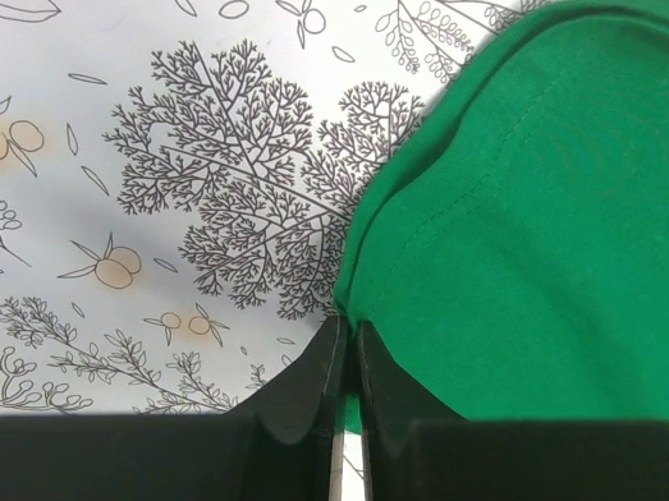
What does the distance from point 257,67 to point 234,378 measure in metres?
0.101

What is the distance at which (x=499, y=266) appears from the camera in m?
0.163

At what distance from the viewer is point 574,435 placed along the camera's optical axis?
32 mm

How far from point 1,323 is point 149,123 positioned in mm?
81

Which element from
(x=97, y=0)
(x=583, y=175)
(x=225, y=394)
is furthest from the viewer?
(x=225, y=394)

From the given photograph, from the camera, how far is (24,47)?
0.421 ft

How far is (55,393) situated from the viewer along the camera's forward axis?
169 mm

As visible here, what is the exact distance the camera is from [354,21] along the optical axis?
0.428 ft

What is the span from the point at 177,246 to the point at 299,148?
47 mm

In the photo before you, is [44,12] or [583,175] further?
[583,175]

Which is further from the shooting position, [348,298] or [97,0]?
[348,298]

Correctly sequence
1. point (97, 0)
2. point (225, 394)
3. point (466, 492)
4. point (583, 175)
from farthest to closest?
point (225, 394) → point (583, 175) → point (97, 0) → point (466, 492)

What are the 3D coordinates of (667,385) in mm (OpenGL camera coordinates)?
(132, -53, -190)

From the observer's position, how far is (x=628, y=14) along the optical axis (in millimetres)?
131

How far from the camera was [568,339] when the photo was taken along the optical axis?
17.6 centimetres

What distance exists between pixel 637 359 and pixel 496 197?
9.1 centimetres

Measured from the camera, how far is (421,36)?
0.133 meters

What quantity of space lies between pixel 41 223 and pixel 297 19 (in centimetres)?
9.2

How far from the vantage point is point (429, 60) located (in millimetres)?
135

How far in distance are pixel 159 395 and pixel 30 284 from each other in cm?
5.4

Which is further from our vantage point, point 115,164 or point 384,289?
point 384,289

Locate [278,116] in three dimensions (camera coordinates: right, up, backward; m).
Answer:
(-0.015, 0.036, -0.139)

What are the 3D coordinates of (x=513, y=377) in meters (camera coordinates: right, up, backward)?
(0.067, -0.048, -0.184)
